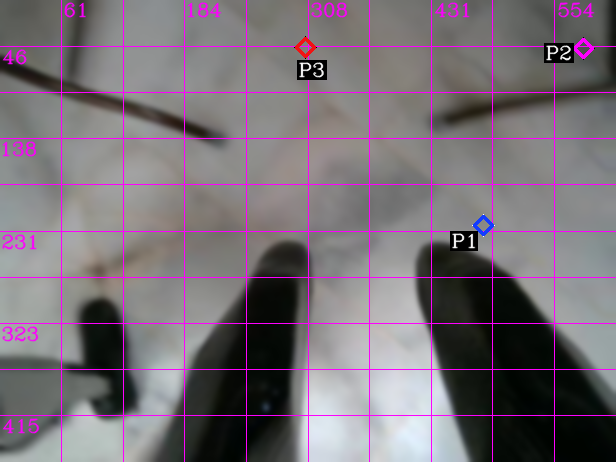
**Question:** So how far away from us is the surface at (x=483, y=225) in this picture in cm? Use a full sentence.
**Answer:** Looking through the camera, the surface at (x=483, y=225) is about 66.6cm away.

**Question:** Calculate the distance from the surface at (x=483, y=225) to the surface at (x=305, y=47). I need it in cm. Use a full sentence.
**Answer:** From the surface at (x=483, y=225) to the surface at (x=305, y=47) it is 48.9cm.

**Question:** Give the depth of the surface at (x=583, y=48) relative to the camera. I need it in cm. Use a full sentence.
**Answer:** The estimated depth of the surface at (x=583, y=48) from the camera is 84.3cm.

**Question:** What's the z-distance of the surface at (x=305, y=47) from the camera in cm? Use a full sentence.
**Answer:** The surface at (x=305, y=47) lies at roughly 78.3cm from the camera.

